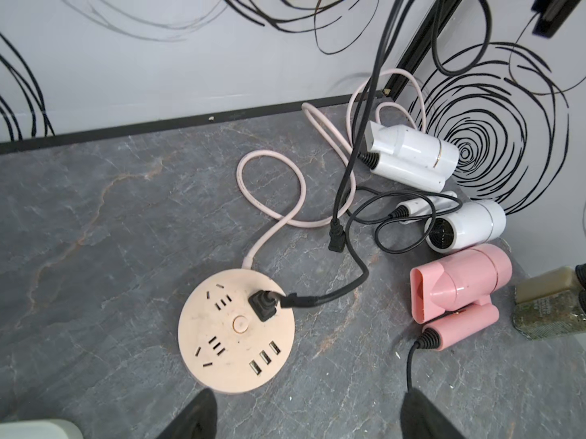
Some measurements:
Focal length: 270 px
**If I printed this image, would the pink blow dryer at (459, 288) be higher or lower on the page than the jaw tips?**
In the image, the pink blow dryer at (459, 288) appears higher than the jaw tips.

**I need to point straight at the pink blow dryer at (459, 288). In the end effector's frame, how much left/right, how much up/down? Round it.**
To center the pink blow dryer at (459, 288) on the tool axis, the gripper moves 19 centimeters right and 11 centimeters down.

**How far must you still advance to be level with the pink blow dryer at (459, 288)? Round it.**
Along the tool axis, the pink blow dryer at (459, 288) sits beyond the tool tip by 22 centimeters.

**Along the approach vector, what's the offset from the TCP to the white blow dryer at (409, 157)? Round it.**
The remaining forward travel before the fingers are even with the white blow dryer at (409, 157) is 39 centimeters.

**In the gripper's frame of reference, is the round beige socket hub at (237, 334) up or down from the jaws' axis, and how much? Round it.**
The TCP, moving up or down in the gripper's frame to center on the round beige socket hub at (237, 334), needs to go 10 centimeters down.

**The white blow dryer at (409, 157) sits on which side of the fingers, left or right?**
With the gripper as reference, the white blow dryer at (409, 157) sits to the right.

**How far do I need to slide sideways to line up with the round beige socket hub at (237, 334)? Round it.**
The left/right displacement of the round beige socket hub at (237, 334) relative to the tool tip is 7 centimeters left.

